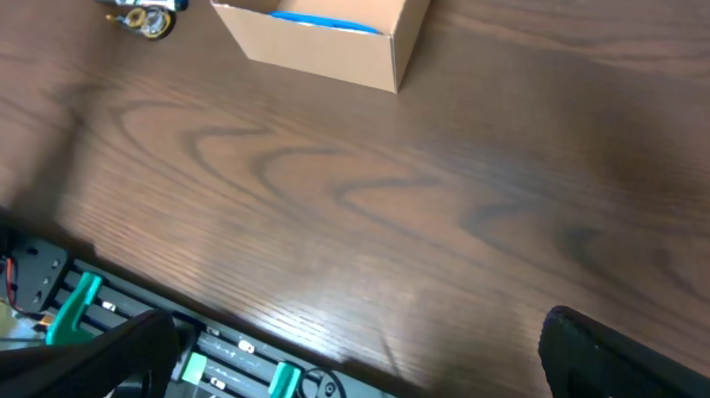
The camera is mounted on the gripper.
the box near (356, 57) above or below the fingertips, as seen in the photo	above
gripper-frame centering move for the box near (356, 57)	0.001m left; 0.035m up
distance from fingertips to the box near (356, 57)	0.344m
